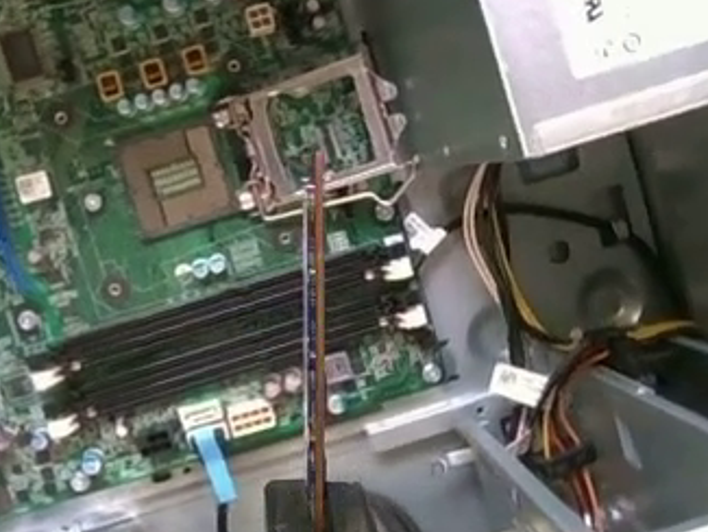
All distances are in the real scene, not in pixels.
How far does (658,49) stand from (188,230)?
0.198m

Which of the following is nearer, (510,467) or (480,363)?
(510,467)

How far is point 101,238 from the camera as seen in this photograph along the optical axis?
35.1 cm

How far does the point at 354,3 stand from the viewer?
36.3cm

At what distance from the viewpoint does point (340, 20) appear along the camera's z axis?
14.10 inches

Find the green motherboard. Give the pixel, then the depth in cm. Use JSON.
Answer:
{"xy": [62, 168], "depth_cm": 34.6}

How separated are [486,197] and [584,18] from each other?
14.2 cm

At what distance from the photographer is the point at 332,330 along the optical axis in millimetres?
363

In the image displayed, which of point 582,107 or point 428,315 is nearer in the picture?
point 582,107

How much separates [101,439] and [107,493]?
0.095 ft

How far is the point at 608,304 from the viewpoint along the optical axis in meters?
0.396

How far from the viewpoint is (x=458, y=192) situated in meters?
0.380

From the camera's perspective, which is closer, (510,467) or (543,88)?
(543,88)

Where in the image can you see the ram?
[316, 363]

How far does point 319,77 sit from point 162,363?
13.3cm

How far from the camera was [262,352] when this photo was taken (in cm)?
35.9

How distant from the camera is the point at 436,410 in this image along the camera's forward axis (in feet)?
1.260

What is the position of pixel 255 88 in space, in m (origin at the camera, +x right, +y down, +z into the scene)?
(-0.041, -0.074, 0.353)

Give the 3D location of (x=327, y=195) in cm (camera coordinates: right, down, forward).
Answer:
(-1.1, -2.9, 35.2)
